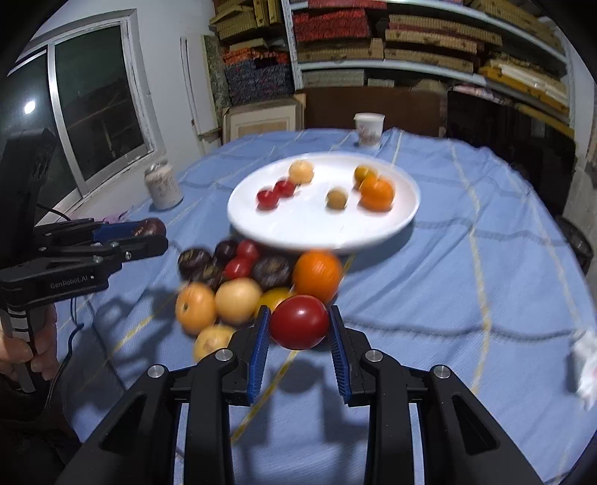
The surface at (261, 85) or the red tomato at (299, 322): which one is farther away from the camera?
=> The surface at (261, 85).
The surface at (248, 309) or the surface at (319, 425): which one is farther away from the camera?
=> The surface at (248, 309).
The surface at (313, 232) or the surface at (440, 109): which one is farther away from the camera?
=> The surface at (440, 109).
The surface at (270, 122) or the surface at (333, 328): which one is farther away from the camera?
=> The surface at (270, 122).
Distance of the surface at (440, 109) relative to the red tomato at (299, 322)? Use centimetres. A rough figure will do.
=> 141 centimetres.
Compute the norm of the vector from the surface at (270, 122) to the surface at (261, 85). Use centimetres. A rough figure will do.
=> 35 centimetres.
